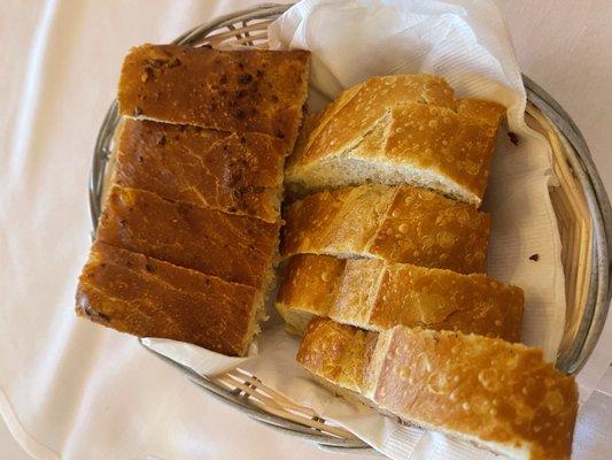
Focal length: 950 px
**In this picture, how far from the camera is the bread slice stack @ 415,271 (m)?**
approximately 0.40 m

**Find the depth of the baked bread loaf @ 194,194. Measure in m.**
approximately 0.46 m

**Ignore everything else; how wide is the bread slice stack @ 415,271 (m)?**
approximately 0.09 m

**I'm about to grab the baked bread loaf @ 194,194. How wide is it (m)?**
approximately 0.08 m

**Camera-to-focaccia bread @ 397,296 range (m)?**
approximately 0.40 m

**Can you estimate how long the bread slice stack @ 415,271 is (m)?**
approximately 0.17 m

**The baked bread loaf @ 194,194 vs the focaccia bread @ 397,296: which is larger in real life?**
the baked bread loaf

